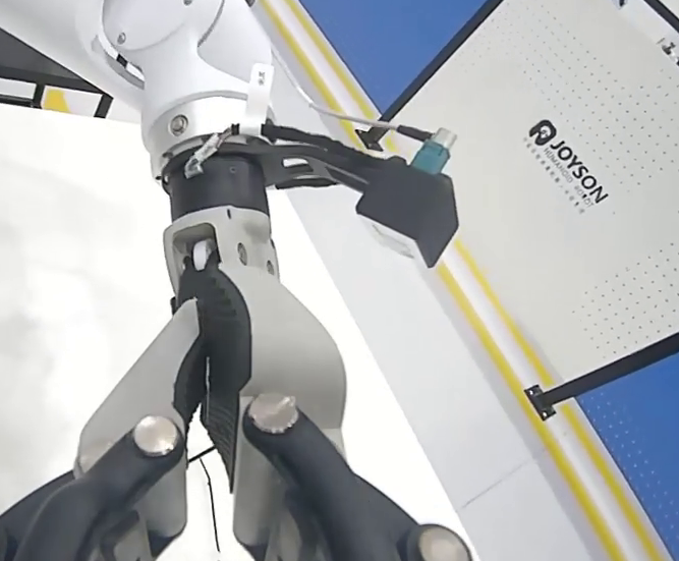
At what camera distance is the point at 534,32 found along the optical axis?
59.26 inches

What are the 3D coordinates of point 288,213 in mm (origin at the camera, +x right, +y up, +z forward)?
(-72, 86, 682)

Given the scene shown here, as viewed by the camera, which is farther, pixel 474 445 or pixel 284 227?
pixel 474 445

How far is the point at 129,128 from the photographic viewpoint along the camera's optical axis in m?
0.536

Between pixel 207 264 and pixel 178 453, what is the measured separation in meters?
0.165

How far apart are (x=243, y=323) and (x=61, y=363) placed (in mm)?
339

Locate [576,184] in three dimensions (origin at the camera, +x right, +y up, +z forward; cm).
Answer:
(63.6, 25.7, 151.9)

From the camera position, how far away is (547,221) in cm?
157.5

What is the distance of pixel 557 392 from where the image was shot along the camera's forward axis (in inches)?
68.96

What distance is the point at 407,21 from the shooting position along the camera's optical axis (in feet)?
5.497

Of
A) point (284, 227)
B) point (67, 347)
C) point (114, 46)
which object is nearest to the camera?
point (114, 46)

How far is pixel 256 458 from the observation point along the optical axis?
3.34 inches

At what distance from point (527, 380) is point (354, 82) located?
45.52 inches

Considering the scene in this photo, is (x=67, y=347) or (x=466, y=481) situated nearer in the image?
(x=67, y=347)

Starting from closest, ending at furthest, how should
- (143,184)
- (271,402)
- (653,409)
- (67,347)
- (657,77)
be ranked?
1. (271,402)
2. (67,347)
3. (143,184)
4. (657,77)
5. (653,409)

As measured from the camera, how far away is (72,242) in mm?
423

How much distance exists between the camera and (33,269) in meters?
0.384

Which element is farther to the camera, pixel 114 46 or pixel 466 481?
pixel 466 481

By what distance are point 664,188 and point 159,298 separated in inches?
55.10

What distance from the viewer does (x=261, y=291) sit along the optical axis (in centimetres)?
10.9

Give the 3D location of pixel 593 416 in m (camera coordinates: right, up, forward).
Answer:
(0.766, -0.425, 1.735)

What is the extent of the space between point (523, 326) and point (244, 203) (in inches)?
61.43

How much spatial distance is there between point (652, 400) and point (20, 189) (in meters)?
1.757
